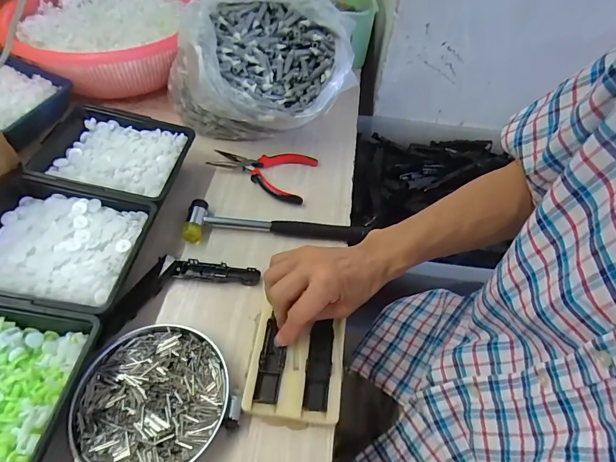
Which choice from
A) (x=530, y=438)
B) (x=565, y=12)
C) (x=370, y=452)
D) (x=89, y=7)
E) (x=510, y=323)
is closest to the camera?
(x=530, y=438)

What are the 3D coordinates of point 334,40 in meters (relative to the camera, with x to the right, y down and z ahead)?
(0.042, -0.304, 0.591)

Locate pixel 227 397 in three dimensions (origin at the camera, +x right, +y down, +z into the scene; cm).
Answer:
(-7.4, 15.4, 34.3)

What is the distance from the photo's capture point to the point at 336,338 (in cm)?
37.8

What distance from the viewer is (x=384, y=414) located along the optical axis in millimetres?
494

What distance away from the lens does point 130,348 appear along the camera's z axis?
368 millimetres

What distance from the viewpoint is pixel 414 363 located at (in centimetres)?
47.1

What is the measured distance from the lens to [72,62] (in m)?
0.566

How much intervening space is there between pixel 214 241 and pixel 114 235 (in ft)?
0.375

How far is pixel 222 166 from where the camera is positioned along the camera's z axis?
55.2 cm

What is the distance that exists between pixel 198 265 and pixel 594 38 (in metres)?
0.722

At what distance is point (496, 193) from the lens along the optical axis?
1.319 ft

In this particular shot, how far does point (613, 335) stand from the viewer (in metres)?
0.236

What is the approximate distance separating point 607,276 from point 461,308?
246 mm

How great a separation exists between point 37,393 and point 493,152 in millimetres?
817

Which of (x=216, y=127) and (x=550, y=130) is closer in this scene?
(x=550, y=130)

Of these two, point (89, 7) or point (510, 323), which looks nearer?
point (510, 323)

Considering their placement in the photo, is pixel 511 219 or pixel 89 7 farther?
pixel 89 7

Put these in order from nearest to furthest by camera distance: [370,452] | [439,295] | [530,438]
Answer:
1. [530,438]
2. [370,452]
3. [439,295]

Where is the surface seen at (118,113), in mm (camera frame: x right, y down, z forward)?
(-264, -163, 516)

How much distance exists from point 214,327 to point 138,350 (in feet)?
0.251

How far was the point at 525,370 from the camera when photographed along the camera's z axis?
1.113 ft

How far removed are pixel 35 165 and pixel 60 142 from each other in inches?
1.89
